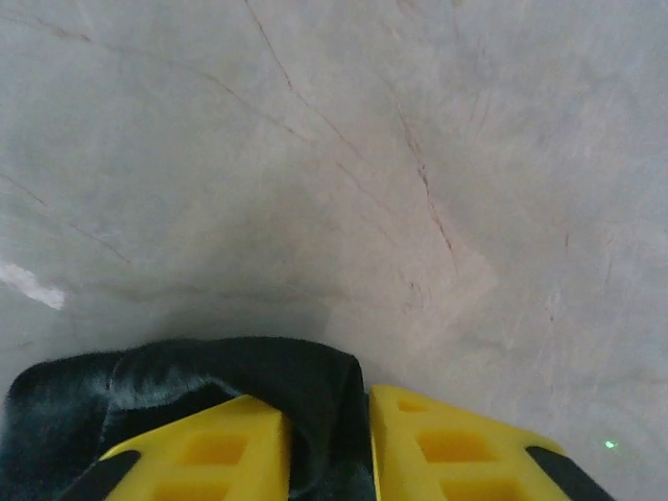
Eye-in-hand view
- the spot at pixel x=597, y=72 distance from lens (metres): 0.105
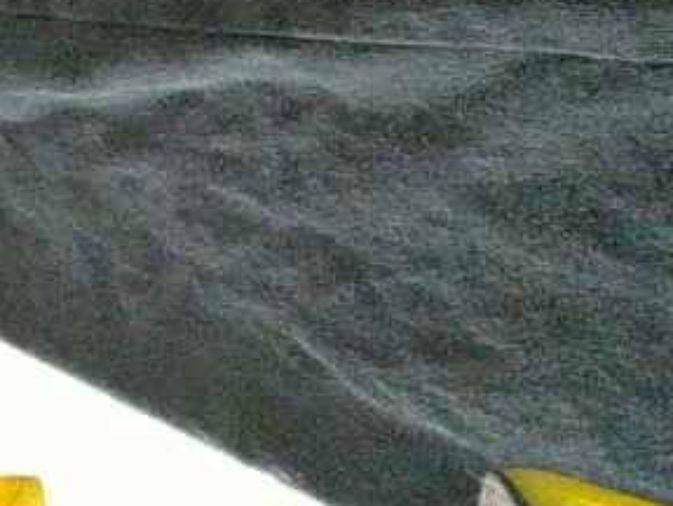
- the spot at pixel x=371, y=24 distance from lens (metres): 0.156
